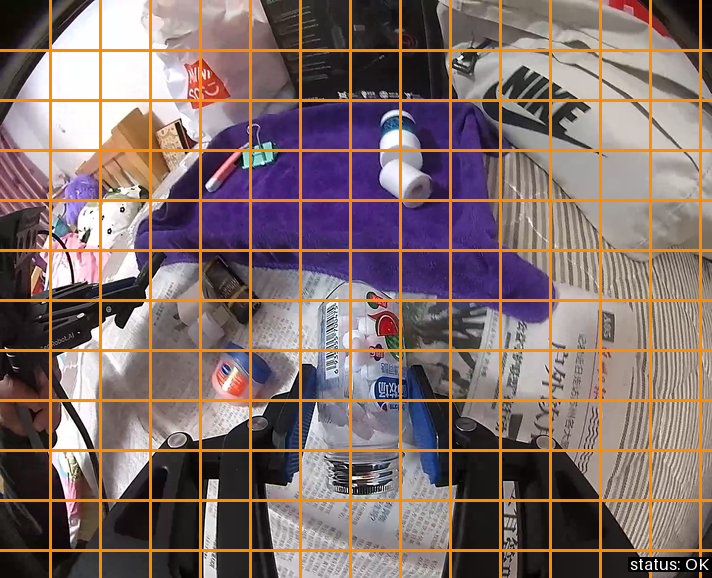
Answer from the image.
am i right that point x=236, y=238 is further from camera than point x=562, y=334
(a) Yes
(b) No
a

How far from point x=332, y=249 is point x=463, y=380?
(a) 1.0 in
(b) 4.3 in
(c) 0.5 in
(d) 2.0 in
b

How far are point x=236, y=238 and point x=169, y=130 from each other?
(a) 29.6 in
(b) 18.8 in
a

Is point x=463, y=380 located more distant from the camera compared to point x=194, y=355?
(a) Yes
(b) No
b

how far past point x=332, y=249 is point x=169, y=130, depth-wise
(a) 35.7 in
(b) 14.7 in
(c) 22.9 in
b

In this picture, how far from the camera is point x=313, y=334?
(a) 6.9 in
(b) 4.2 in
a

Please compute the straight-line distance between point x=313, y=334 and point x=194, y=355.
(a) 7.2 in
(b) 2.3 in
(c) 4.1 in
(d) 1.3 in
c

